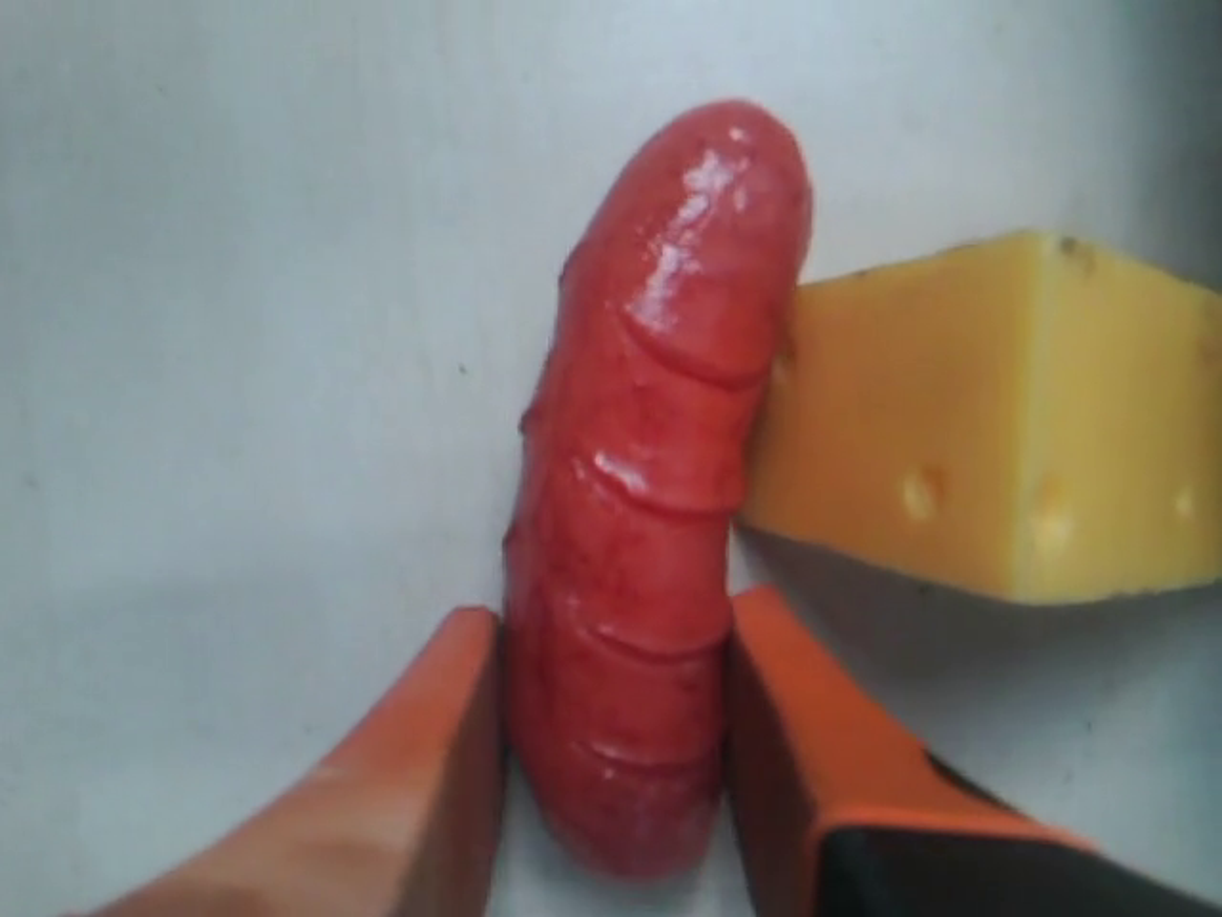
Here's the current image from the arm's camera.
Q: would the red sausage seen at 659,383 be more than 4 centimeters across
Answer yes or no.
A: No.
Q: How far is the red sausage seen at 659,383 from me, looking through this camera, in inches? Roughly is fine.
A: It's 4 inches away.
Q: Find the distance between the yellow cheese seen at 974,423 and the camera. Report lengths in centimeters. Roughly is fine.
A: Looks like 9 centimeters.
